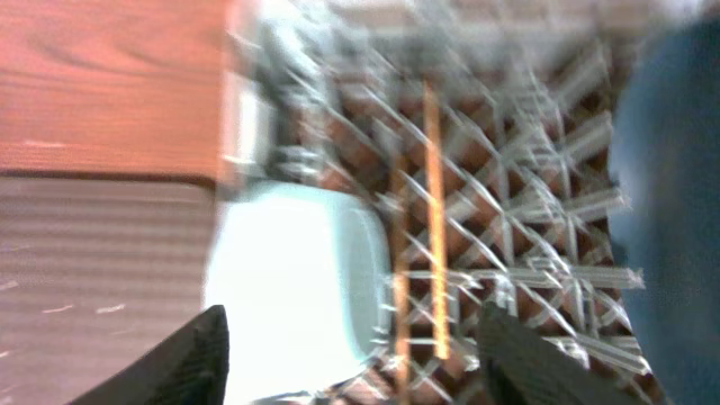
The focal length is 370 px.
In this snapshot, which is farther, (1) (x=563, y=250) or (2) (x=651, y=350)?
(1) (x=563, y=250)

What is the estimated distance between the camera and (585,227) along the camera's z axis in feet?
1.038

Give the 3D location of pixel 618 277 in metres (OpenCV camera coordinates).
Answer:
(0.184, 0.054, 0.254)

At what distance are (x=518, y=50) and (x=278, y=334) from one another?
0.307 meters

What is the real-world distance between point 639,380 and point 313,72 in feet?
1.282

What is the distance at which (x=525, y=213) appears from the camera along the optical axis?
32.3 centimetres

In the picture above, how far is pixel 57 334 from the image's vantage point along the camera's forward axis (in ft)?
1.135

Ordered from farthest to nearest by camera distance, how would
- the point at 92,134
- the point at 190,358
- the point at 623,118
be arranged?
the point at 92,134
the point at 623,118
the point at 190,358

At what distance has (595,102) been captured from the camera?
0.325 m

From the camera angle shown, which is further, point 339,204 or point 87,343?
point 87,343

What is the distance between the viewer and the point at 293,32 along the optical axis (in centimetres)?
31.2

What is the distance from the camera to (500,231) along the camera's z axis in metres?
0.325

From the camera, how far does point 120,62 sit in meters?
0.401

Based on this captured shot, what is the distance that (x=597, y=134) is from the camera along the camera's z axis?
28.3cm

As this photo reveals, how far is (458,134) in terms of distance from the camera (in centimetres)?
34.4

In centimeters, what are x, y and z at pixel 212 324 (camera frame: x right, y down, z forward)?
(-3.2, 2.7, 8.1)

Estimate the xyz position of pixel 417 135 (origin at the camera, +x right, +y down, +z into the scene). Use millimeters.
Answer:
(59, -62, 348)

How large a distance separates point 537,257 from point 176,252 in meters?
0.335

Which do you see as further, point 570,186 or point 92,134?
point 92,134

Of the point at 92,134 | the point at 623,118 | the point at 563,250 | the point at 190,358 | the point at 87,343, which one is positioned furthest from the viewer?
the point at 92,134

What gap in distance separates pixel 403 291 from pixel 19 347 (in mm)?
369

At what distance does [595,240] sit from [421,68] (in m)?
0.222
